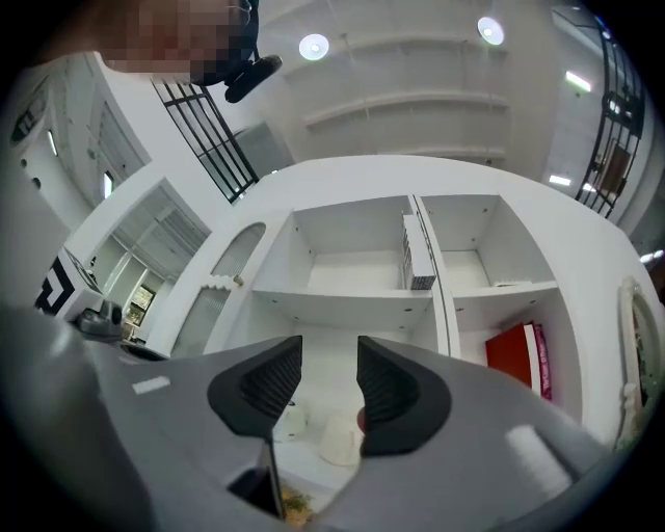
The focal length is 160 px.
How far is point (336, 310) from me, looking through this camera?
352 millimeters.
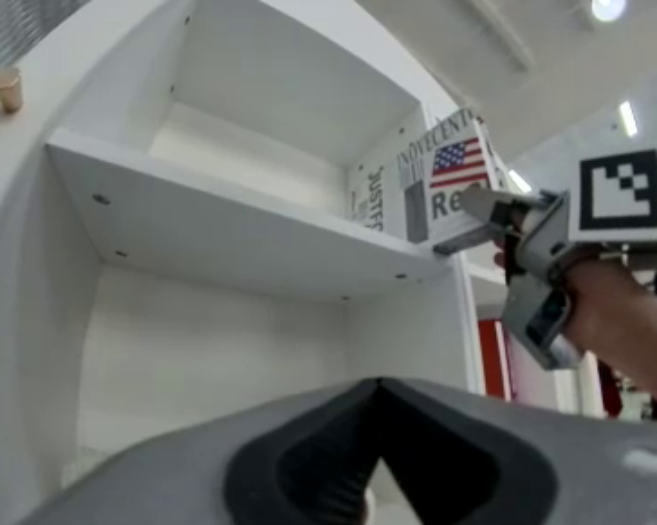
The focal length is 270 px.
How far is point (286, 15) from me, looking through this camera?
298 millimeters.
